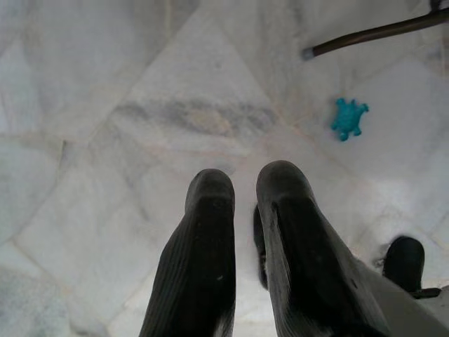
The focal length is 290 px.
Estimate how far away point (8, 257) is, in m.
0.690
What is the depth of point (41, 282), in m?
0.680
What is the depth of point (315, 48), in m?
0.604
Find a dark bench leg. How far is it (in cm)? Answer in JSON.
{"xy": [372, 31], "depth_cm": 53.3}
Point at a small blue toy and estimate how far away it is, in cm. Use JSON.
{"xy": [349, 118], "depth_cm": 61.2}
